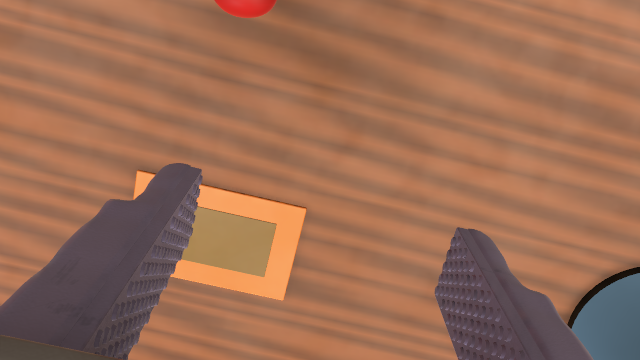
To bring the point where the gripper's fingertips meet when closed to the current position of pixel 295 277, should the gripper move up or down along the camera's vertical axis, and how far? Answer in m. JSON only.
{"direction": "down", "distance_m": 0.032}

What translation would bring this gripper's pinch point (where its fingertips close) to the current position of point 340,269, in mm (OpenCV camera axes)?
(9, 28, 112)

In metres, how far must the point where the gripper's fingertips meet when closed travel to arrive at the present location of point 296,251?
0.11

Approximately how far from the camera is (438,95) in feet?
0.87

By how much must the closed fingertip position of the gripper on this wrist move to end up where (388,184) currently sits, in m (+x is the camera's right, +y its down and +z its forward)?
(0.031, -0.014, 0.095)

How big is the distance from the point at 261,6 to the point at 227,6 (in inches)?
0.41

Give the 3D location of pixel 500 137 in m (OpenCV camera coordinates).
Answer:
(0.080, -0.019, 0.271)

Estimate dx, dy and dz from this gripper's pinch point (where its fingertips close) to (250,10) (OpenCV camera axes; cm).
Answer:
(-2.1, -6.6, -0.5)

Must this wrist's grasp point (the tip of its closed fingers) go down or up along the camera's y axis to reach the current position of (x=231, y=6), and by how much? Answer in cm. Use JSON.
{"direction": "up", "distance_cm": 6.8}

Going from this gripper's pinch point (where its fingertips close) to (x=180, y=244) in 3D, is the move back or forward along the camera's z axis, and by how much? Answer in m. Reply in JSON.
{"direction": "back", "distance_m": 0.021}

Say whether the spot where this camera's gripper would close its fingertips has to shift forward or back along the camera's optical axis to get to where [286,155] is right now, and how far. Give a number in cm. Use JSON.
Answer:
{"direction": "forward", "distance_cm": 9.1}

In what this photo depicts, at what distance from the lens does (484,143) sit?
0.27 m

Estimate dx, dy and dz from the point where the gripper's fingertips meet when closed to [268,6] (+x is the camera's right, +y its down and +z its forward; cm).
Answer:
(-1.6, -6.8, -0.4)

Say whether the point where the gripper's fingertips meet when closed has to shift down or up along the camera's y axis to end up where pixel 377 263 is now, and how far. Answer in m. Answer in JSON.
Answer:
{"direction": "down", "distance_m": 0.024}

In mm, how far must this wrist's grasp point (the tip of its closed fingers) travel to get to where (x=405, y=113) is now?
101

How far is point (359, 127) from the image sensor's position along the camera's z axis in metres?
0.27

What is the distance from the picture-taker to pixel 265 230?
0.29 m

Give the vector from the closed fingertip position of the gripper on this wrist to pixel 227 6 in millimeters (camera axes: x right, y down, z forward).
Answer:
(-28, -68, -4)
